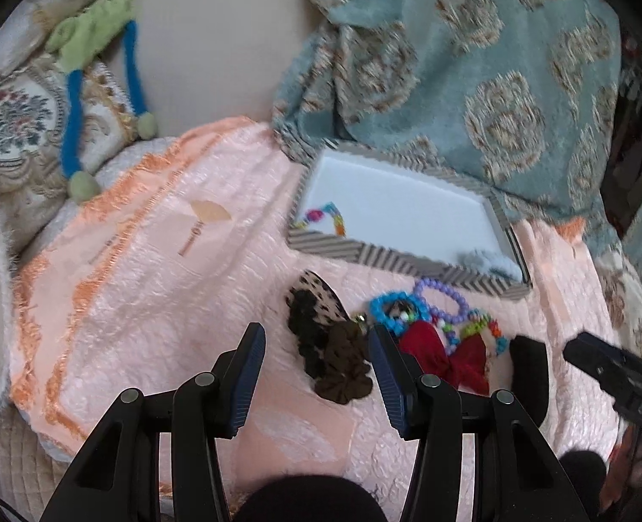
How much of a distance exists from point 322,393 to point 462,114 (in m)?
0.518

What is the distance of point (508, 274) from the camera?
269 mm

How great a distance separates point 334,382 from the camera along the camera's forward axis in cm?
18.1

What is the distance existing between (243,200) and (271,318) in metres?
0.192

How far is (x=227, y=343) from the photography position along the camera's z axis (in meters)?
0.192

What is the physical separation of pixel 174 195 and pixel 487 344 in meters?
0.448

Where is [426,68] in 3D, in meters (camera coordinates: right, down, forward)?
(0.190, -0.346, 0.349)

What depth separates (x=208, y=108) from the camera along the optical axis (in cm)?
50.9

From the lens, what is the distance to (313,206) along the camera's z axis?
0.345 m

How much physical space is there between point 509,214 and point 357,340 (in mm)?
426

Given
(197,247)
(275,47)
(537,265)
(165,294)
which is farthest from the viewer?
(275,47)

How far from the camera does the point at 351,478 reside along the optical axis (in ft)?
0.499

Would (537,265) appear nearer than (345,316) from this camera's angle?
No

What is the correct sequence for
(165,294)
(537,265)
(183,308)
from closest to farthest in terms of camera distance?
(183,308), (165,294), (537,265)

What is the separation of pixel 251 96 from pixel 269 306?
48.8cm

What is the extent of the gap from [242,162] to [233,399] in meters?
0.402

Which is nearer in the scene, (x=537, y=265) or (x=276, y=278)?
(x=276, y=278)

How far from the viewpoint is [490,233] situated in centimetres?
37.4

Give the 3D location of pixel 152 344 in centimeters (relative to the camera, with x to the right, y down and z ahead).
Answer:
(-13.9, 6.8, 17.6)

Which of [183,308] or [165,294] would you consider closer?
[183,308]

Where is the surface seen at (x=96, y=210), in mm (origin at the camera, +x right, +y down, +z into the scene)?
(-345, -81, 289)

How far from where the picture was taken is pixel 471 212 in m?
0.404

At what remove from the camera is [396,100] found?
1.323 feet
